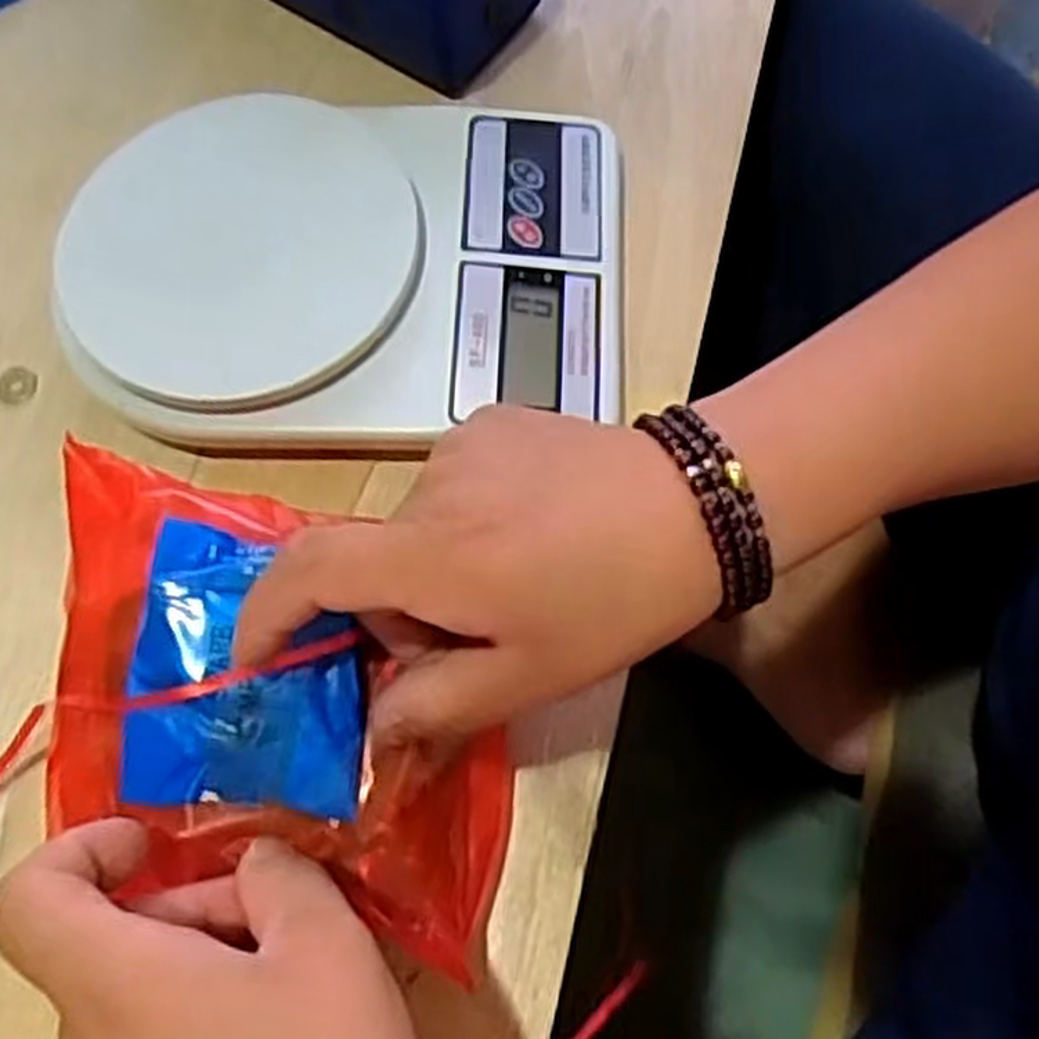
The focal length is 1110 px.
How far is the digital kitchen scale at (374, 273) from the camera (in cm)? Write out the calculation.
Edge pixels: (52, 273), (621, 273)
Physical size ≈ 22.2 cm
Size in the image = 621 - 52 = 569 px
Depth = focal length × physical size / size in the image = 1110 × 22.2 / 569 = 43.3 cm
